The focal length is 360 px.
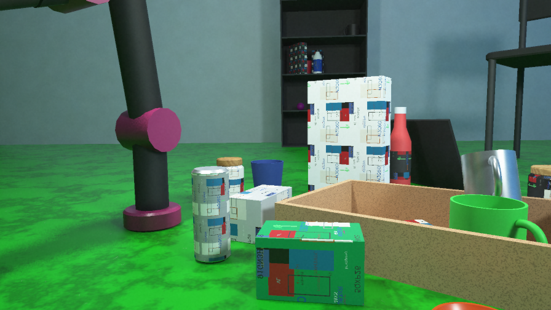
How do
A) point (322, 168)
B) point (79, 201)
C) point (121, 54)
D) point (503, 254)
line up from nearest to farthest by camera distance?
point (503, 254), point (121, 54), point (322, 168), point (79, 201)

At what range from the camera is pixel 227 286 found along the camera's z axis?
0.440 meters

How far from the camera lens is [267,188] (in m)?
0.673

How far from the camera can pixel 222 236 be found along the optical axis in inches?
20.09

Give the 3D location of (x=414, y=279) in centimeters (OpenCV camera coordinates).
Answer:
(16.8, 15.1, 43.6)

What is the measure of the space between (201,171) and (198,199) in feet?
0.129

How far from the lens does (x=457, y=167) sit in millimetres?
940

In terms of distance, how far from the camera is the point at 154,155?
670mm

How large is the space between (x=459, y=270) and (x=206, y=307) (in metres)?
0.285

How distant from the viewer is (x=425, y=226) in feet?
1.392

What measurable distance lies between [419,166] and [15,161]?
197.3cm

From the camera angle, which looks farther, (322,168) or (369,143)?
(322,168)

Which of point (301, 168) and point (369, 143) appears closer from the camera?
point (369, 143)

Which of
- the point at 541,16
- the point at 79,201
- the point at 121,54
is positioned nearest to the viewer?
the point at 121,54

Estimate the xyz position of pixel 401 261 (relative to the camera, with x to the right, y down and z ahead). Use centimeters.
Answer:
(15.5, 13.1, 44.3)

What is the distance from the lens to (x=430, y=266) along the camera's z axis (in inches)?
16.63

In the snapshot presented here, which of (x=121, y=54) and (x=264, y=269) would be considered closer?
(x=264, y=269)

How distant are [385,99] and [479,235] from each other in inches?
17.75

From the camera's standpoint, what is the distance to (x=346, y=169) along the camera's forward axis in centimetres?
83.1

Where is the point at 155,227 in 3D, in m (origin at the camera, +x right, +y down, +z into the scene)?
(-0.219, 0.132, 0.660)

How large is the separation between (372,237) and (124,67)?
50.3 centimetres

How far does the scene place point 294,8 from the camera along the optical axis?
2705 millimetres

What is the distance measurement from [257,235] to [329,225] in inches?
3.64
